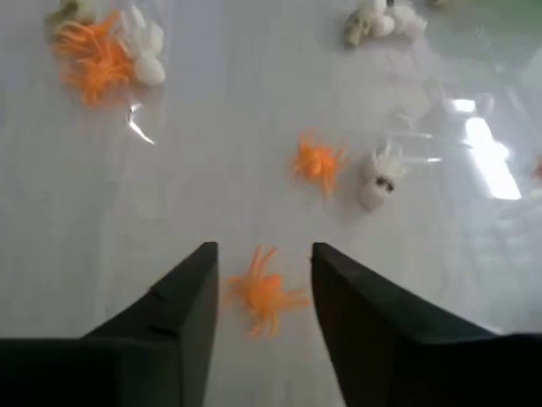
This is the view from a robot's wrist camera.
The distance from the camera to the glossy white table at (14, 204) is 12.2 cm.
The distance from the camera to the spot at pixel (17, 150) is 13.1 cm.
The distance from the camera to the spot at pixel (405, 292) is 7.9 cm.
The distance from the camera to the spot at pixel (268, 50) is 19.8 cm.
The distance from the camera to the spot at pixel (286, 305) is 13.5 cm.
The distance from the camera to the spot at pixel (430, 260) is 16.3 cm.
Going straight from the spot at pixel (405, 292) to the glossy white table at (14, 204) covers 12.8 cm.
